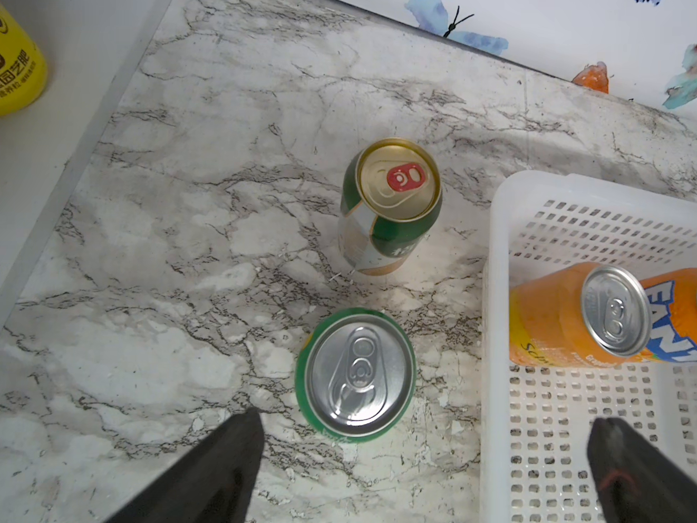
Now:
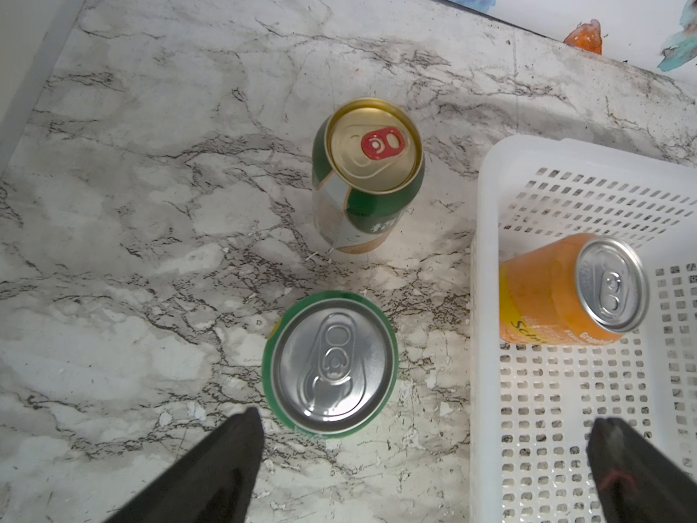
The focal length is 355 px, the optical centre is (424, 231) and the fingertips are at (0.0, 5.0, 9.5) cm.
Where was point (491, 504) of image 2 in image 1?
[500, 519]
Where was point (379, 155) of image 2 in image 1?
[403, 187]
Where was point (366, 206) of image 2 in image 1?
[389, 232]
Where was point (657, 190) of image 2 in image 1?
[660, 223]
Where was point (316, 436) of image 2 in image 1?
[340, 440]
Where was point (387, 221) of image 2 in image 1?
[407, 246]
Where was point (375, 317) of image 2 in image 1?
[397, 333]
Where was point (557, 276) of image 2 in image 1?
[564, 301]
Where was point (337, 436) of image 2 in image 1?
[359, 440]
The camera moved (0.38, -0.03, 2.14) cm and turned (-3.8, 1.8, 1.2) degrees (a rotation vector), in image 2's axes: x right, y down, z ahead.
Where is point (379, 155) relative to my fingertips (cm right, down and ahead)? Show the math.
Same point in image 1: (403, 187)
Lens distortion: small
Corrected for the turn = (403, 187) rotated by (3.8, -1.8, -1.2) degrees = (390, 163)
Parallax in x = 390 − 379 = 11 px
Pixels from centre = 390 − 424 = -34 px
Depth = (focal length × move right − pixels from centre × move ahead) / parallax = (355 × 0.38 − (-34) × 2.14) / 11 = (134.9 − (-72.76)) / 11 = 207.66 / 11 = 18.9 cm
Right of the camera ≈ -2.4 cm
Down from the camera ≈ -3.8 cm
Offset = (right, down, depth) − fingertips = (-2.4, -3.8, 18.9) − (0.0, 5.0, 9.5) = (-2.4, -8.8, 9.4) cm
Between the fingers? no
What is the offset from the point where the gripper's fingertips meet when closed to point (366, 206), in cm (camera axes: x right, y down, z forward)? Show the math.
Same point in image 1: (389, 232)
Lens distortion: small, but non-square pixels can throw off triangulation
Depth ≈ 19.2 cm
Right of the camera = (x − centre x) × depth / focal length = (366 − 424) × 19.2 / 355 = -3.1 cm
Down from the camera = (y − centre y) × depth / focal length = (206 − 231) × 19.2 / 355 = -1.4 cm
Offset = (right, down, depth) − fingertips = (-3.1, -1.4, 19.2) − (0.0, 5.0, 9.5) = (-3.1, -6.4, 9.7) cm
Between the fingers? no
